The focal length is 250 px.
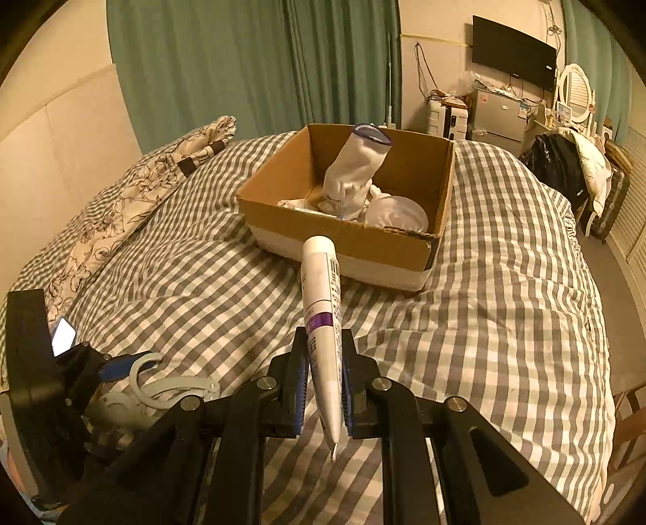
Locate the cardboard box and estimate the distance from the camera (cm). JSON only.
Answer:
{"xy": [346, 238], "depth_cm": 23.0}

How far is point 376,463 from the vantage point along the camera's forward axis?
0.364 ft

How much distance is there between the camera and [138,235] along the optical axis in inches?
17.82

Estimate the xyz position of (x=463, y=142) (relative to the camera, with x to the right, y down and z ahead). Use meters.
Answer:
(0.241, -0.219, 0.335)

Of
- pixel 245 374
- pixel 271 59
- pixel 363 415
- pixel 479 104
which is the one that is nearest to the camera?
pixel 363 415

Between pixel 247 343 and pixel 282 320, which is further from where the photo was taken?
pixel 282 320

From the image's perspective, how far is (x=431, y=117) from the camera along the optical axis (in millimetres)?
1297

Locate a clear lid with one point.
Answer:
[397,212]

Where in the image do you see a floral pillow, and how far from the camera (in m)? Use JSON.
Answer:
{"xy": [141, 189], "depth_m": 0.458}

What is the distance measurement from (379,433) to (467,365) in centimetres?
12.3

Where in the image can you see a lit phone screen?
(62, 338)

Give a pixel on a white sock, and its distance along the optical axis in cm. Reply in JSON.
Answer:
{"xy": [354, 173], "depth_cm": 28.1}

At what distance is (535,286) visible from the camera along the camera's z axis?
17.7 centimetres

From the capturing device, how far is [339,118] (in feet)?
6.38

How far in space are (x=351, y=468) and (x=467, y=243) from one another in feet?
0.89

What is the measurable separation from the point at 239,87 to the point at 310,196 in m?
1.37

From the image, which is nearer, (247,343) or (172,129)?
(247,343)

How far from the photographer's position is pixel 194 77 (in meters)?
0.86

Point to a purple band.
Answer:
(320,320)

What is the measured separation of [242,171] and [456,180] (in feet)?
1.21

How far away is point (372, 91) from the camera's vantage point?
5.531 ft

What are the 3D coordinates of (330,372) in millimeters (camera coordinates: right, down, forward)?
(3, 37, 87)

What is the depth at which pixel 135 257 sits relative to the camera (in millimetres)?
384
